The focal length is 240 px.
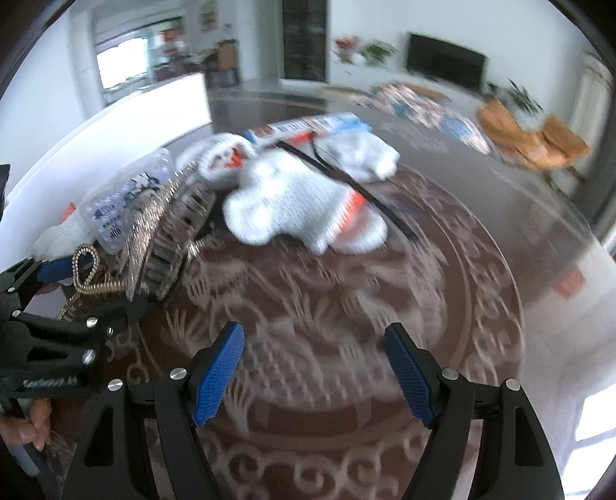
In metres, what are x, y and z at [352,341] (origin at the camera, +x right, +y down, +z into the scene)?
(0.021, 0.042, 0.121)

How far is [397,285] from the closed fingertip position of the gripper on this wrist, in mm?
59

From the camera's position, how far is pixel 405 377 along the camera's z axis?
0.083 metres

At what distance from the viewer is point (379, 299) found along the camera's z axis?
0.448 ft

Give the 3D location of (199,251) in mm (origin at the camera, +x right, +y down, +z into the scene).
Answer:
(-82, -9, 158)

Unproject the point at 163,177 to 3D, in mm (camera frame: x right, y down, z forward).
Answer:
(-113, -66, 146)

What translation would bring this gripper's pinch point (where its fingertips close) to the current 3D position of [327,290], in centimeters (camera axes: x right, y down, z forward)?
(0.8, -2.1, 1.1)

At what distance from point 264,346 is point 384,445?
0.082 metres

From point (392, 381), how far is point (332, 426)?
1.51 inches

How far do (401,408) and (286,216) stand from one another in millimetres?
125

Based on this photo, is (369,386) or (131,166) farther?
(131,166)

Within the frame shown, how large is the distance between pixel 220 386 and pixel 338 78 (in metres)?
3.224

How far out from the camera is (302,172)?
139 mm

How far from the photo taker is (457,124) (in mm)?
496

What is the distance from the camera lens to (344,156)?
6.95 inches

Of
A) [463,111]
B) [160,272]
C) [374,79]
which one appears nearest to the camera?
[160,272]

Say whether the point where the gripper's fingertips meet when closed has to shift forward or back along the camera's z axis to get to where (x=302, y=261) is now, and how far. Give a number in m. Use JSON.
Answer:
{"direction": "forward", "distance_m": 0.024}

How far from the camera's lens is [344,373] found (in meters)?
0.111

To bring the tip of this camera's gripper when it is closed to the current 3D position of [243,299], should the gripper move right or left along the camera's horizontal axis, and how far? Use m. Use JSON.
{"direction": "left", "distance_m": 0.042}

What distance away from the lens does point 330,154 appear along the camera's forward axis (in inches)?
7.11

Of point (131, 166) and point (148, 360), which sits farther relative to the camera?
point (131, 166)

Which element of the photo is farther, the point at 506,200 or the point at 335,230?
the point at 506,200

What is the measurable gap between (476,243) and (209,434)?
23.0 cm

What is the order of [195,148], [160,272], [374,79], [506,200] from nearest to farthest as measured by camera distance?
[160,272], [195,148], [506,200], [374,79]

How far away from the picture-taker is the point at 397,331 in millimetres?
99

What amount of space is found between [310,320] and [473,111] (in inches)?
105.29

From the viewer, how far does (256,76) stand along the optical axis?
326.0 cm
